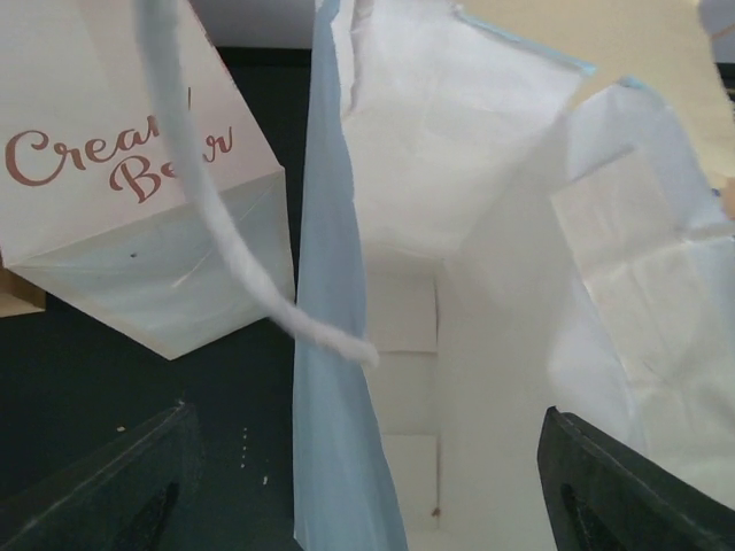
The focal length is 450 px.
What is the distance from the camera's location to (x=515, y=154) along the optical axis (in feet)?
0.71

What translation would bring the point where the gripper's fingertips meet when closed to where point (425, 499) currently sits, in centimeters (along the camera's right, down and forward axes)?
(4.3, 14.0, 25.5)

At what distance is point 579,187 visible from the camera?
0.619ft

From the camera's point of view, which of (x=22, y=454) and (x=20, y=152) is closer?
(x=20, y=152)

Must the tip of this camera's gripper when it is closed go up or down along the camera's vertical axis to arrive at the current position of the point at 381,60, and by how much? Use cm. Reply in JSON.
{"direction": "up", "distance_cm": 12.0}

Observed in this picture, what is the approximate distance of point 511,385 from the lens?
0.26 metres

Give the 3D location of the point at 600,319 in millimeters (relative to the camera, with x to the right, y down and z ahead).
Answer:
(96, 17, 187)

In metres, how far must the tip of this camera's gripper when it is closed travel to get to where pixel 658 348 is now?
0.13

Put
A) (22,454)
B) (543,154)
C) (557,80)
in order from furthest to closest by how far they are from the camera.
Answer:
(22,454) > (543,154) > (557,80)

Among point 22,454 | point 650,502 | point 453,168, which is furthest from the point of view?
point 22,454

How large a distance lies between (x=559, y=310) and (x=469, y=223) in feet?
0.32

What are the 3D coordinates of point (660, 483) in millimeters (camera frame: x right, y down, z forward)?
(40, 28, 62)

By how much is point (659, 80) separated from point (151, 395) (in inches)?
20.24

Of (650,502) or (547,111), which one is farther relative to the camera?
(547,111)

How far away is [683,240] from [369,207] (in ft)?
0.54

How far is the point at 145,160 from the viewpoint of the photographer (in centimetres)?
19.7

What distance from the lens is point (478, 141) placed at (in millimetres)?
213

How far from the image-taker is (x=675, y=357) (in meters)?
0.16

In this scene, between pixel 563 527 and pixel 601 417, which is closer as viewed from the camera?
pixel 563 527

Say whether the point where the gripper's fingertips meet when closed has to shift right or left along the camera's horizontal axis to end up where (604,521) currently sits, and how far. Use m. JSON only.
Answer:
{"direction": "right", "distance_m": 0.037}

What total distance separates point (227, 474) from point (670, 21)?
1.830ft

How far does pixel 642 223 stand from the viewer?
168mm

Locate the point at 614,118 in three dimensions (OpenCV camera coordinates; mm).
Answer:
(97, -63, 175)

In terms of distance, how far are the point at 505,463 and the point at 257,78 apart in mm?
416

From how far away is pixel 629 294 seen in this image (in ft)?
0.57

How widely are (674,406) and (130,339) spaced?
1.198ft

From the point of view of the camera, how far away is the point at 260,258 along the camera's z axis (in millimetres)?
261
